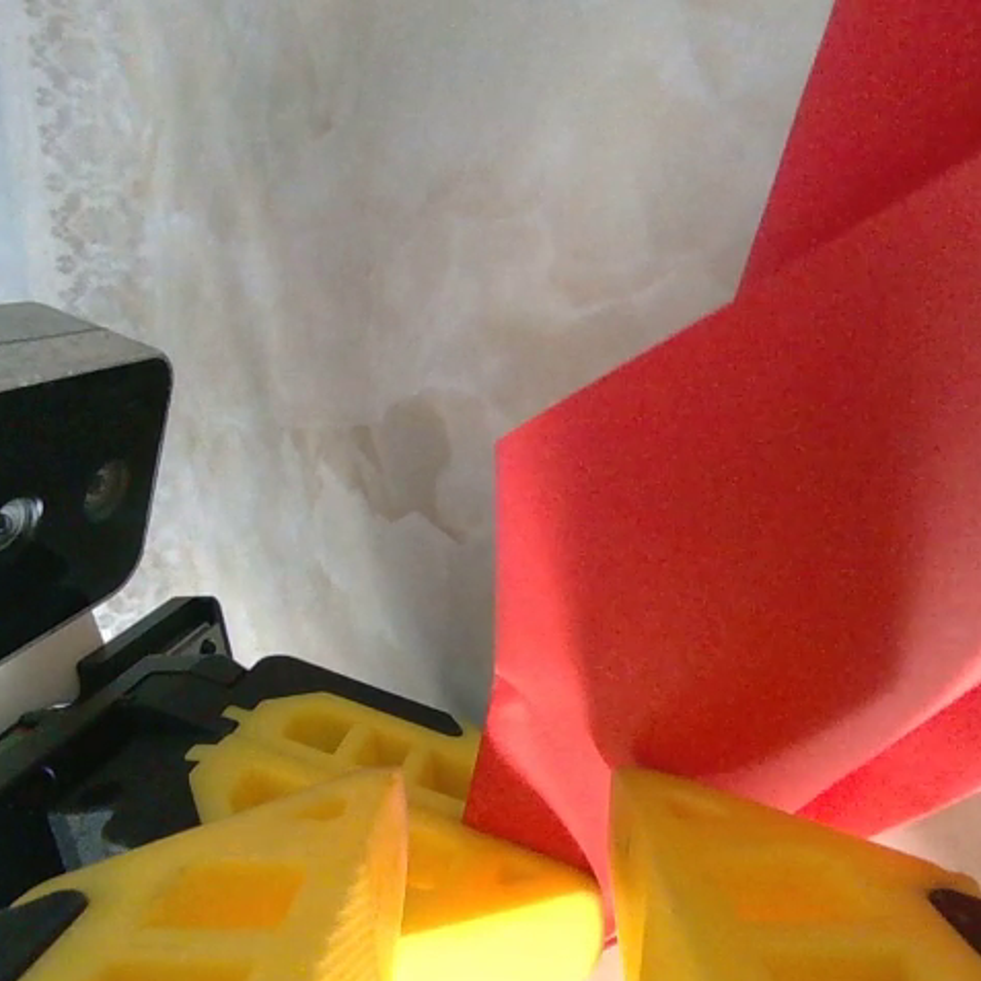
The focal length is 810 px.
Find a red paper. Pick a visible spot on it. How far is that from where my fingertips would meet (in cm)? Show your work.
Where the fingertips would meet: pixel (509, 808), depth ≈ 9.3 cm
Red paper: pixel (803, 523), depth ≈ 7.0 cm
Ahead = object depth − fingertip depth = 7.0 − 9.3 = -2.3 cm
Right of the fingertips ≈ 2.5 cm
Down from the fingertips ≈ -3.3 cm
Straight-line distance = √(ahead² + right² + down²) = √((-2.3)² + 2.5² + (-3.3)²) = 4.7 cm
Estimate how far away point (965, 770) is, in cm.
8.2
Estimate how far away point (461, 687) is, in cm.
16.3
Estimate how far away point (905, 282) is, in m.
0.06
